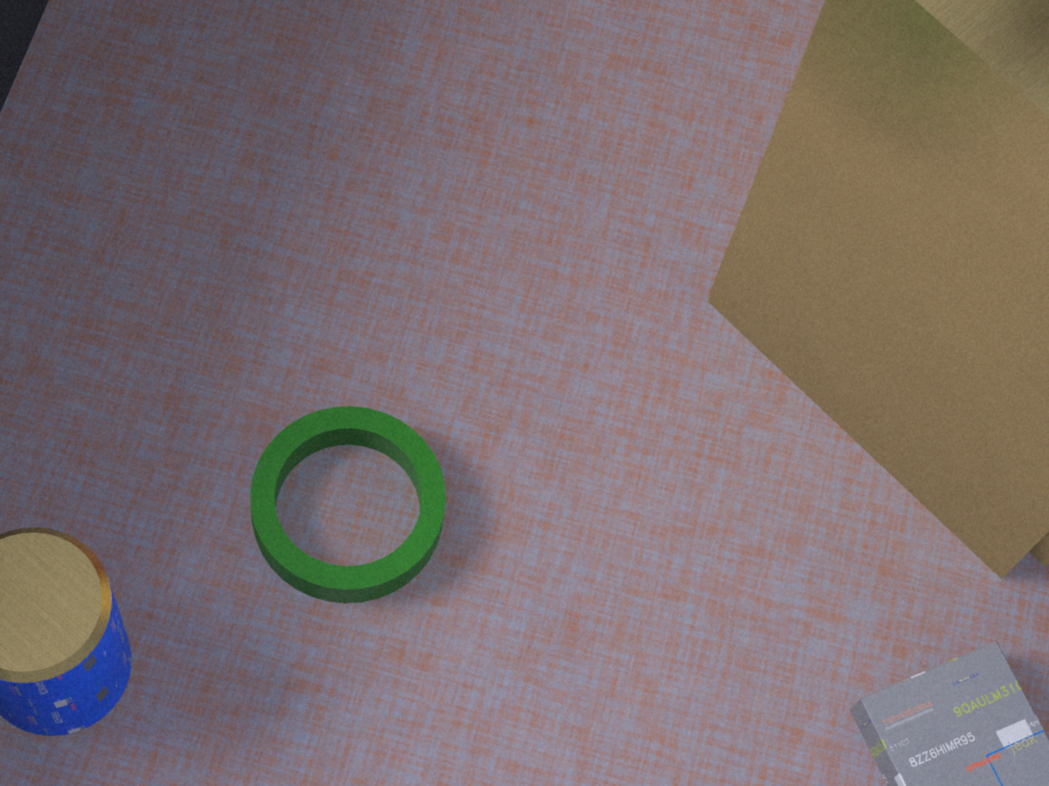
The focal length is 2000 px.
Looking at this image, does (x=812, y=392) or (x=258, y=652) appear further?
(x=812, y=392)

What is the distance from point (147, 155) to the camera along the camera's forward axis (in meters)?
1.132

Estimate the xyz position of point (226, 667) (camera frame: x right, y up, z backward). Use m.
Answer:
(-0.151, -0.140, -1.020)

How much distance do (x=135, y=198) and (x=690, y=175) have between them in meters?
0.316

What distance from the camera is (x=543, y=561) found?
41.64 inches

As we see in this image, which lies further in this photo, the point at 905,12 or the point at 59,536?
the point at 59,536

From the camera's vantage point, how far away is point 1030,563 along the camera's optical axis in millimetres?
1082

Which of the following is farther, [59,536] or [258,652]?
[258,652]

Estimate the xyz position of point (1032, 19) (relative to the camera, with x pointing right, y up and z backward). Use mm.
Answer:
(206, 152, -813)

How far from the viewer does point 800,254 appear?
39.92 inches

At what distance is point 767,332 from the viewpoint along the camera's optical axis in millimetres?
1097

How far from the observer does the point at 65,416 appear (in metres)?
1.066

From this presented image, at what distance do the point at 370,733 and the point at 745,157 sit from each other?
0.402 metres

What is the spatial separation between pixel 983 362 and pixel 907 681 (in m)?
0.179

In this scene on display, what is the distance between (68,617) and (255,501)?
0.146m

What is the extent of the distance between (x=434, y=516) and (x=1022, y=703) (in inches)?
12.44

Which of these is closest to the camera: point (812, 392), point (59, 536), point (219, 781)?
point (59, 536)

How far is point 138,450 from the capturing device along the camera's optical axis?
1.062m

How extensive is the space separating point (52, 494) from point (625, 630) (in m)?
0.308

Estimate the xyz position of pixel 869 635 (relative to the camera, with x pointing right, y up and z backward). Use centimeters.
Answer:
(18.2, -12.8, -105.8)

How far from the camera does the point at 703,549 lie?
106.8 centimetres

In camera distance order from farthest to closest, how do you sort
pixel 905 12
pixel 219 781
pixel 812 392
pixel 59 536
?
pixel 812 392, pixel 219 781, pixel 59 536, pixel 905 12

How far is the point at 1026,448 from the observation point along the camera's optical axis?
0.970 metres
